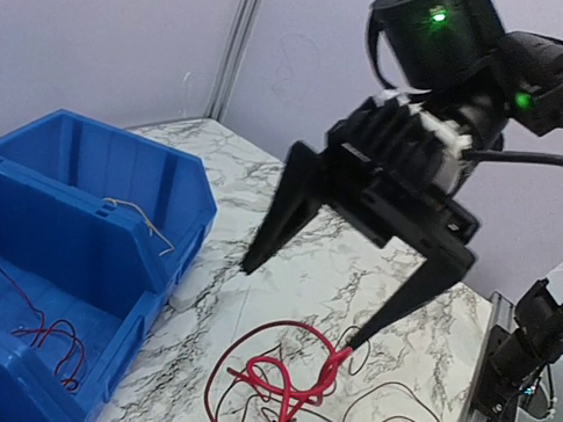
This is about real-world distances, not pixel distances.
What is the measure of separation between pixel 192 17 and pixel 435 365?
2.394 ft

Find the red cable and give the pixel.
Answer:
(288, 382)

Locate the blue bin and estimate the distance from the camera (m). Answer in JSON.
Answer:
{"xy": [178, 202], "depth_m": 0.455}

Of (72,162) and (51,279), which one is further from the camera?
(72,162)

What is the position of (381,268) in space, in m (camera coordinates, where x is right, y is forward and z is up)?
(0.153, 0.580, -0.087)

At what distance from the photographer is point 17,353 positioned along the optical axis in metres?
0.174

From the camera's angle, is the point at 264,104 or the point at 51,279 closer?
the point at 51,279

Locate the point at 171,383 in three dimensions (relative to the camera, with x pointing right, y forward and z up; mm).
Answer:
(-98, 314, -151)

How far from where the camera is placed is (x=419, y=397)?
38.8cm

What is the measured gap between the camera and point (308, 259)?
1.768ft

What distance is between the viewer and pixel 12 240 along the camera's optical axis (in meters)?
0.331

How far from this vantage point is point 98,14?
534 millimetres

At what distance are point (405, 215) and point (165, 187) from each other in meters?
0.324

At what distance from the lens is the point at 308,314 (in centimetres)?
44.6

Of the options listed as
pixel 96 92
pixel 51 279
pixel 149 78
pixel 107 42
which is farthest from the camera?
pixel 149 78

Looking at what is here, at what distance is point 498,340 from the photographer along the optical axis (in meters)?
0.518

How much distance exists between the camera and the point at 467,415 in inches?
15.11

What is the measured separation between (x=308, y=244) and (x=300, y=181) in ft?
1.183

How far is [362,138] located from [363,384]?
0.286 m
